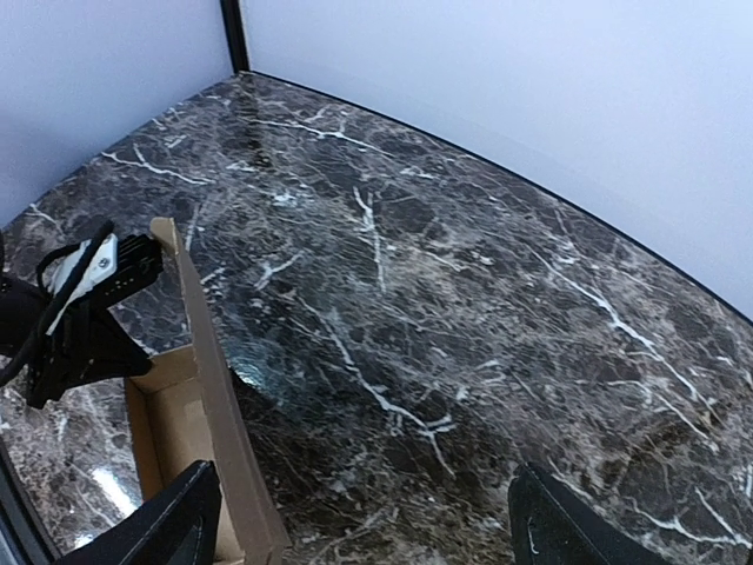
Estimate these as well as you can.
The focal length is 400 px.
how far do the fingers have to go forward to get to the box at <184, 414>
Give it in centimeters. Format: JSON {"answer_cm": 18.3}
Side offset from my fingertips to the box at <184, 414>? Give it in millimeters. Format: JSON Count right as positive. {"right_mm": -166}
